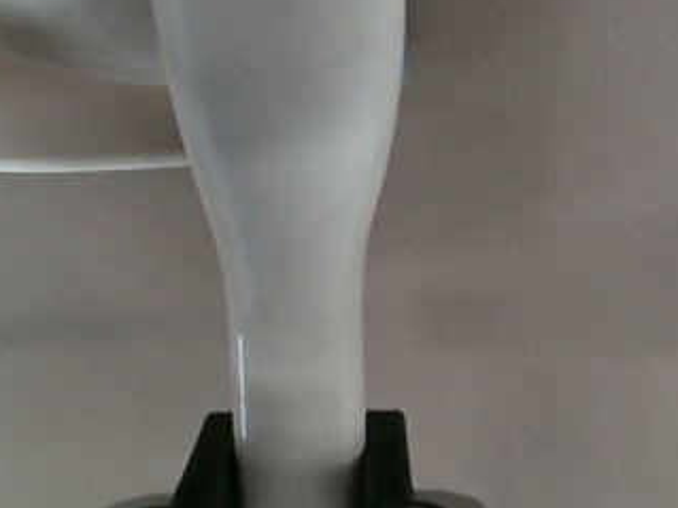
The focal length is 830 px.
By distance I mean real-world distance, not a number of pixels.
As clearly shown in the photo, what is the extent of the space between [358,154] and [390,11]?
0.023 m

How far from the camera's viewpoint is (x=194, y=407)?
0.251 metres

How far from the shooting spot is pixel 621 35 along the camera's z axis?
0.566ft

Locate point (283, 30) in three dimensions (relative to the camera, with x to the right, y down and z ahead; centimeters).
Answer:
(-0.8, -3.3, 11.9)

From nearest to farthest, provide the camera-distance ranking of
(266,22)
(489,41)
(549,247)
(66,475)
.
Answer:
(266,22)
(489,41)
(549,247)
(66,475)

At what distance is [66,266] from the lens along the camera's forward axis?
0.779 ft

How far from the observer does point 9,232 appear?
237 millimetres

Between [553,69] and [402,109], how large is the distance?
3.6cm

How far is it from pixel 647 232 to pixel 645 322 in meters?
0.024

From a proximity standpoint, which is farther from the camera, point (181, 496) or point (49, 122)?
point (49, 122)

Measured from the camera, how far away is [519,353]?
217mm

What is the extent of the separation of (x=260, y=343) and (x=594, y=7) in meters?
0.102

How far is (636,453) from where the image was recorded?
8.76 inches

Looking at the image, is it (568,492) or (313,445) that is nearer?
(313,445)

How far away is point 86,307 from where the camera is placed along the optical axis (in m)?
0.243

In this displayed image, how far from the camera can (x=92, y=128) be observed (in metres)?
0.185

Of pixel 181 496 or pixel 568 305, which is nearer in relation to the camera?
pixel 181 496

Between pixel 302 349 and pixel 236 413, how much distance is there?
18 mm

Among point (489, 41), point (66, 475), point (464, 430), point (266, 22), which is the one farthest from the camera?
point (66, 475)

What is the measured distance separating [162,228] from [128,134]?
0.146 ft

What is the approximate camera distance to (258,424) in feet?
0.455

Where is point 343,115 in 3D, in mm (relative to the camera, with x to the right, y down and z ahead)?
(1, -21, 125)

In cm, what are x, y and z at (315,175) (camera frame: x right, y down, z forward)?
(-0.4, -1.2, 12.7)
